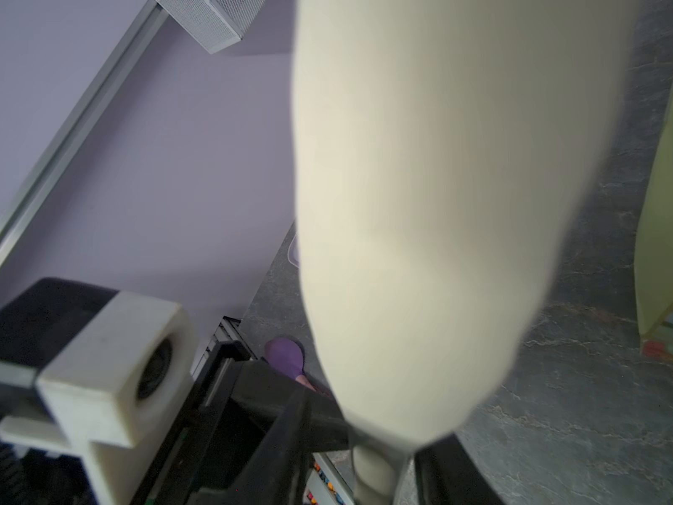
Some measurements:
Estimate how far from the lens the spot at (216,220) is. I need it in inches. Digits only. 24.9
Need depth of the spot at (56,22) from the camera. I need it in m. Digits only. 0.441
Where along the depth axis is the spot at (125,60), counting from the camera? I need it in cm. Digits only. 47.5
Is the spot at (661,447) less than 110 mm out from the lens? No
